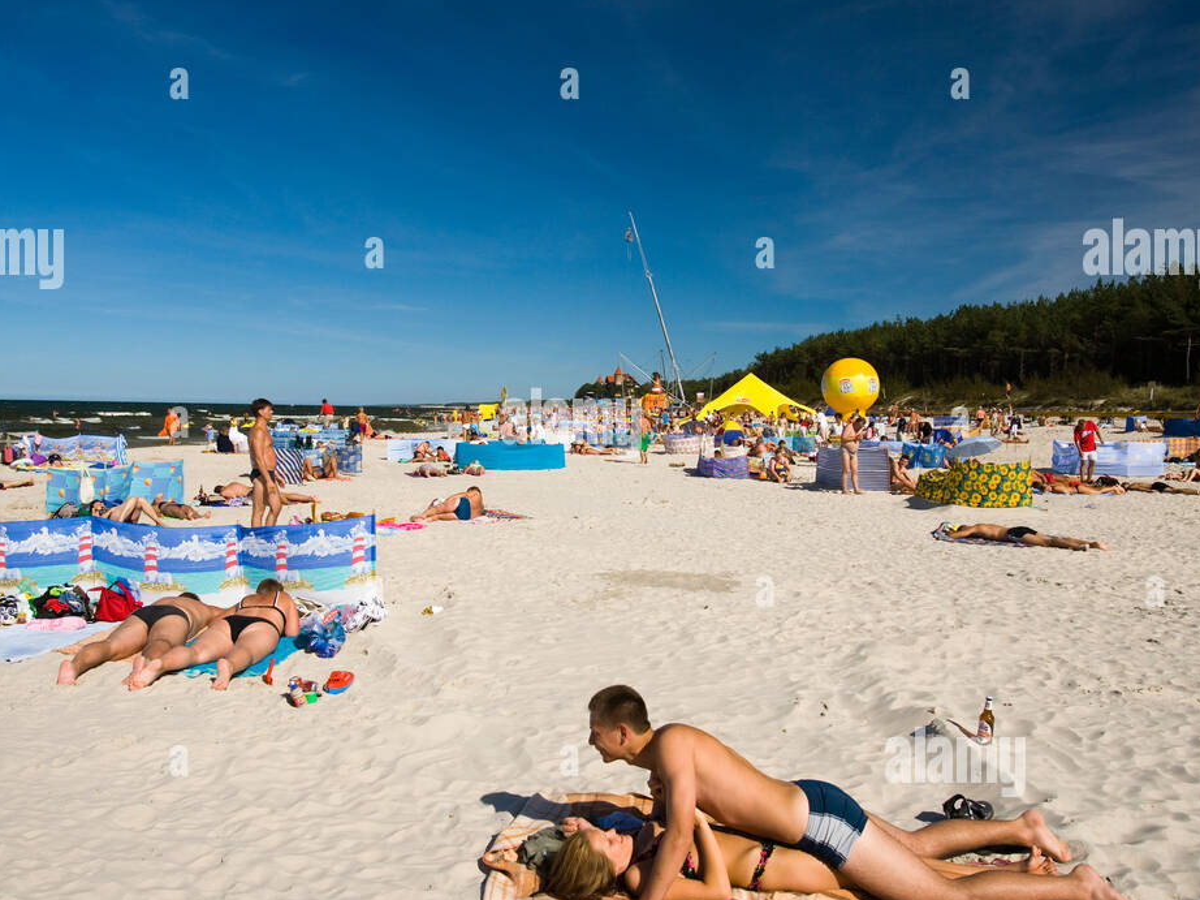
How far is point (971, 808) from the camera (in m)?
3.51
